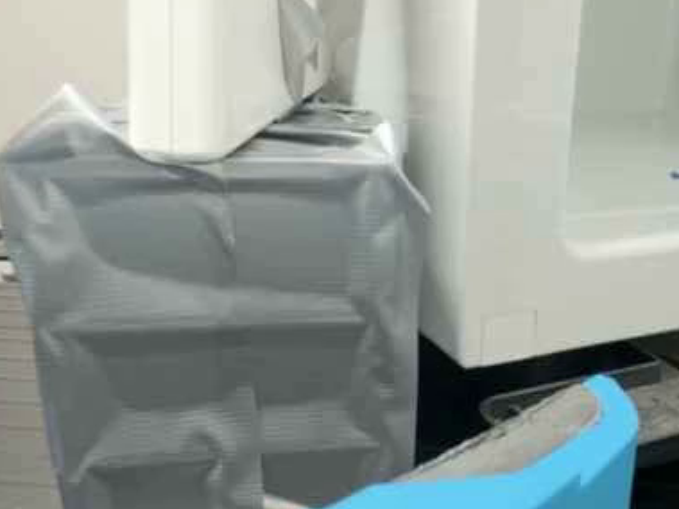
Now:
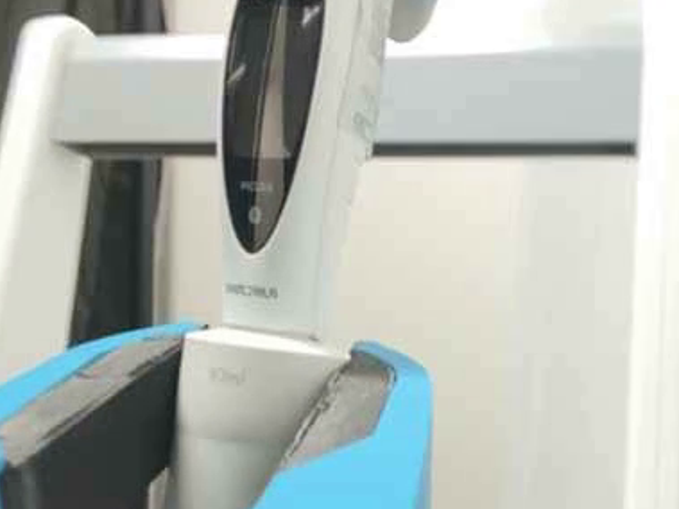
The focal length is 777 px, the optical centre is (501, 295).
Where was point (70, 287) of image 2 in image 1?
out of view
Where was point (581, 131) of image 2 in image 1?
out of view
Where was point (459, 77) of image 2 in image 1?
out of view
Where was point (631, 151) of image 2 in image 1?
out of view
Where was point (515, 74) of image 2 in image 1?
out of view
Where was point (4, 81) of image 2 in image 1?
out of view
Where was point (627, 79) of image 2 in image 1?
out of view
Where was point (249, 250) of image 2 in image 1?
out of view
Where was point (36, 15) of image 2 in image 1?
out of view
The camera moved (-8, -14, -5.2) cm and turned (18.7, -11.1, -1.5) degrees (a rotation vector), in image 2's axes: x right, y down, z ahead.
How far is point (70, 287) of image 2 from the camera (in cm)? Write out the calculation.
In image 1: out of view, so can't triangulate
Depth ≈ 35.5 cm
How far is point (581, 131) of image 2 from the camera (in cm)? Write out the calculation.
In image 1: out of view, so can't triangulate
Depth ≈ 29.7 cm
